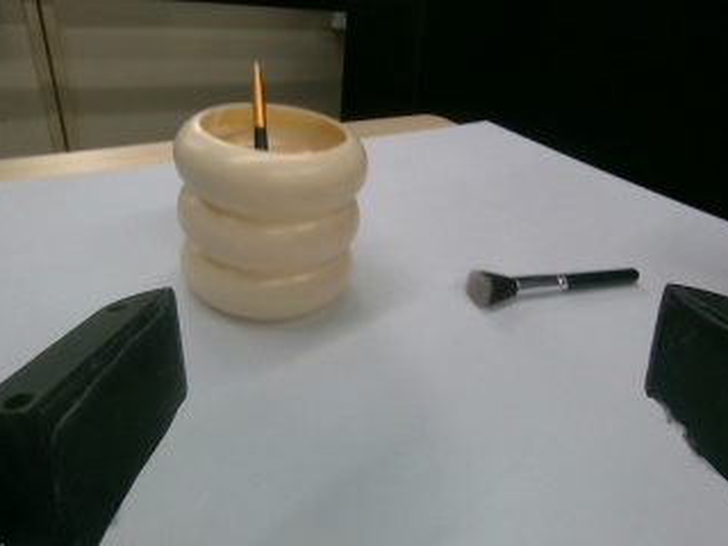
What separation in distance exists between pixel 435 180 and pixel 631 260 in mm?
192

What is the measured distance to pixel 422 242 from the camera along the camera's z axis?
0.386 metres

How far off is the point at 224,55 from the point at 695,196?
138.0 cm

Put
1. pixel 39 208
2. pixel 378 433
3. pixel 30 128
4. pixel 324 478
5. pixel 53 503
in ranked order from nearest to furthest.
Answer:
pixel 53 503 < pixel 324 478 < pixel 378 433 < pixel 39 208 < pixel 30 128

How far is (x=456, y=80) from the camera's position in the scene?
4.705 ft

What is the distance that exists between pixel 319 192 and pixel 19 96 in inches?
54.47

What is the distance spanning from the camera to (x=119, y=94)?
1423 mm

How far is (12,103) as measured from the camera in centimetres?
124.6

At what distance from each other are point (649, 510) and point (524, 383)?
8.1 cm

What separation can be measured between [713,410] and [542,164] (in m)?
0.554

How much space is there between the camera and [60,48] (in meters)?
1.271

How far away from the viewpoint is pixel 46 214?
340 millimetres

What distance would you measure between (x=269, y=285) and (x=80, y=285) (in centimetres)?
11.5

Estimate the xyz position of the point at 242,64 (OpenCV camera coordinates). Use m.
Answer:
(-0.405, -0.693, 1.640)

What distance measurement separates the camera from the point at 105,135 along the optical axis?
145.2cm

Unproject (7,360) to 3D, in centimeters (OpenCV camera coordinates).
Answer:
(-16.9, 4.2, 23.4)

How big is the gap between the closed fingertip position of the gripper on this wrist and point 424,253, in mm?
263

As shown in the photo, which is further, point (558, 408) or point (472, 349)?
point (472, 349)

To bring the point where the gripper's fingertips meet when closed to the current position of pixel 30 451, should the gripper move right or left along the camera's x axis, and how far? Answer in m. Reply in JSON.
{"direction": "left", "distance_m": 0.047}

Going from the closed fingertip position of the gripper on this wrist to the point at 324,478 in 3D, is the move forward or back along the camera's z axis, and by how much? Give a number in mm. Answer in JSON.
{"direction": "forward", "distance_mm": 92}

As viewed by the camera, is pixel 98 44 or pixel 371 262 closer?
pixel 371 262

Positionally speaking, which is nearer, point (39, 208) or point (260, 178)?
point (260, 178)

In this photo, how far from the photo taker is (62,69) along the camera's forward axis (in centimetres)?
129.6

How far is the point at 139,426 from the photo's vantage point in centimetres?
7.5

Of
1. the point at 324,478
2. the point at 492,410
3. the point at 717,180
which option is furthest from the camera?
the point at 717,180

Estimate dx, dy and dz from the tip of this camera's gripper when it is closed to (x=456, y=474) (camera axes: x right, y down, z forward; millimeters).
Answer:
(30, 81, 103)

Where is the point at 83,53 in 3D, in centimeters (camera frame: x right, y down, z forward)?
(-74.9, -58.5, 131.0)
